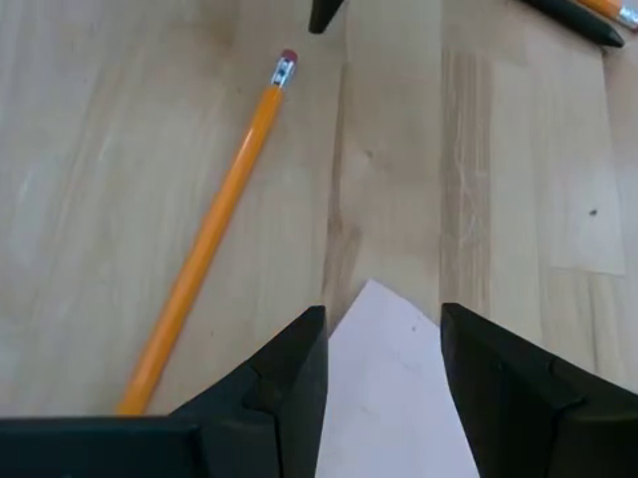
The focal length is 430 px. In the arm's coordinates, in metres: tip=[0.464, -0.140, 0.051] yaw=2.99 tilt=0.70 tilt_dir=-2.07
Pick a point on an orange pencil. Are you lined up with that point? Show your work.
Orange pencil: at (194, 271)
Going straight down, the gripper lands at: (338, 334)
Gap right in the picture ≈ -0.048 m
Gap up in the picture ≈ 0.019 m
Picture right, in the arm's axes = (cos(yaw), sin(yaw)) = (cos(2.99), sin(2.99)) = (-0.989, 0.151)
Picture up, in the arm's axes = (-sin(yaw), cos(yaw)) = (-0.151, -0.989)
Move = gap right × picture right + gap up × picture up = -0.048 × (-0.989, 0.151) + 0.019 × (-0.151, -0.989) = (0.045, -0.026) m
New position = tip + move = (0.464, -0.140) + (0.045, -0.026) = (0.509, -0.166) m
Length of the move = √(0.045² + (-0.026)²) = 0.052 m
Lined up (within 0.02 m)? 0.052 ≥ 0.02, so no
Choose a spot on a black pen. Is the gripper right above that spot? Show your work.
Black pen: at (593, 32)
Going straight down, the gripper lands at: (338, 334)
Gap right in the picture ≈ 0.130 m
Gap up in the picture ≈ 0.152 m
Picture right, in the arm's axes = (cos(yaw), sin(yaw)) = (cos(2.99), sin(2.99)) = (-0.989, 0.151)
Picture up, in the arm's axes = (-sin(yaw), cos(yaw)) = (-0.151, -0.989)
Move = gap right × picture right + gap up × picture up = 0.130 × (-0.989, 0.151) + 0.152 × (-0.151, -0.989) = (-0.152, -0.131) m
New position = tip + move = (0.464, -0.140) + (-0.152, -0.131) = (0.312, -0.271) m
Length of the move = √((-0.152)² + (-0.131)²) = 0.201 m
Lined up (within 0.02 m)? 0.201 ≥ 0.02, so no
